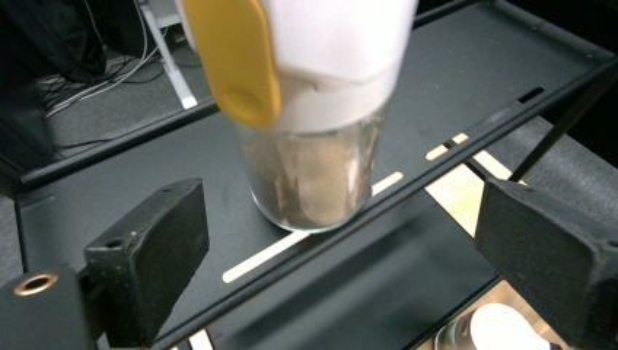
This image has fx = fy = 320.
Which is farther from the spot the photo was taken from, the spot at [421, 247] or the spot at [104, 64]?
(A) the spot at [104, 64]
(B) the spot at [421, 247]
A
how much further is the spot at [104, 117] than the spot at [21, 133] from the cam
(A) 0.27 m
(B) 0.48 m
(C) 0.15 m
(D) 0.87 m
A
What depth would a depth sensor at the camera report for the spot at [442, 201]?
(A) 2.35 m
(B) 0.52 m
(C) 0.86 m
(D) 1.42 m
B
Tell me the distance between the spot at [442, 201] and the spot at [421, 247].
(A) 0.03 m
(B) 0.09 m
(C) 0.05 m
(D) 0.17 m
B
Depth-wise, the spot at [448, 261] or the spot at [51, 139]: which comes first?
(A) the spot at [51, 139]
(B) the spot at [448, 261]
B
